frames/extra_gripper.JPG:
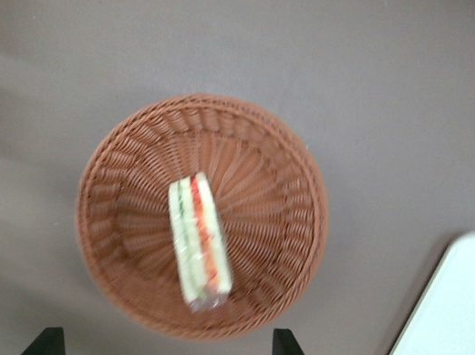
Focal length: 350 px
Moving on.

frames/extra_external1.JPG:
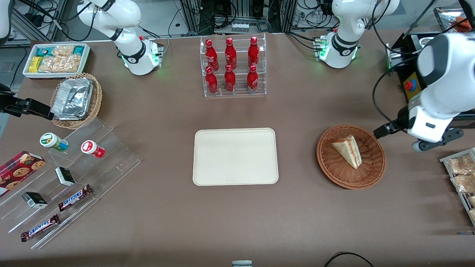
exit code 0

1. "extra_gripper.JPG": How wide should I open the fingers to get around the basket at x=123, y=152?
28.8 cm.
